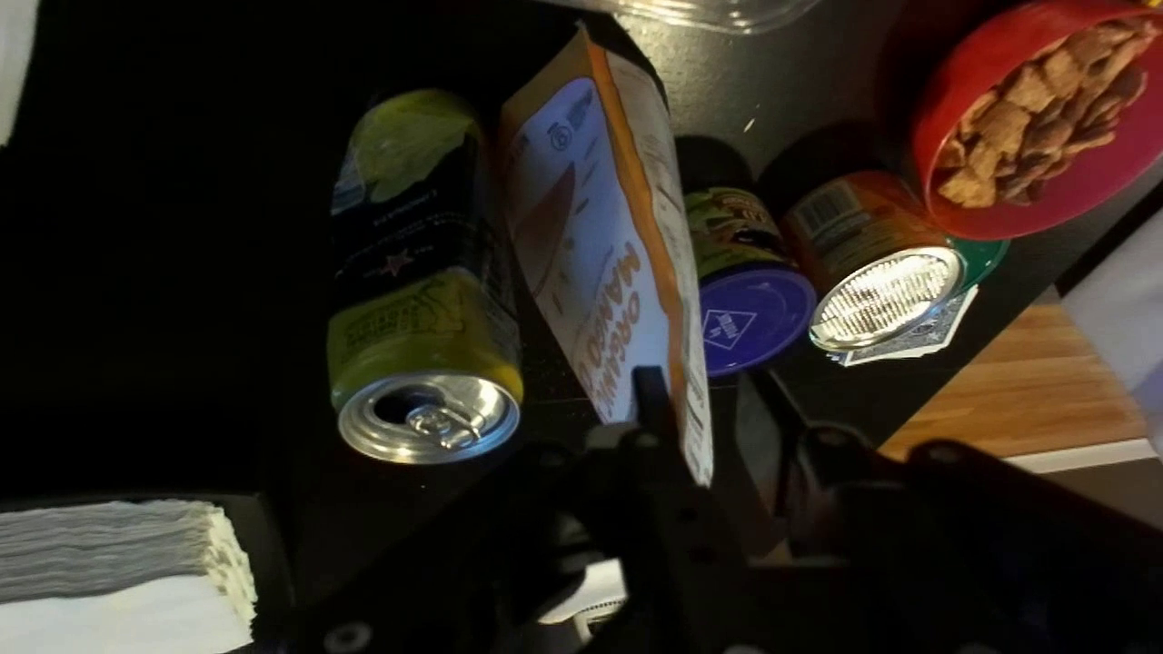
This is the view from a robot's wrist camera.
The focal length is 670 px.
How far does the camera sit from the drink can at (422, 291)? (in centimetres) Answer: Somewhere near 20.2cm.
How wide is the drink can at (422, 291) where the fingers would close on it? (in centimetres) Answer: Roughly 5.7cm.
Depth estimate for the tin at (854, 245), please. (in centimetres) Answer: Looks like 33.3cm.
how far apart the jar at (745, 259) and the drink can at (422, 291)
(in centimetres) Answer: Looks like 16.3cm.
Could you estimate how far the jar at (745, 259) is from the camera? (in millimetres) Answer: Approximately 308mm.
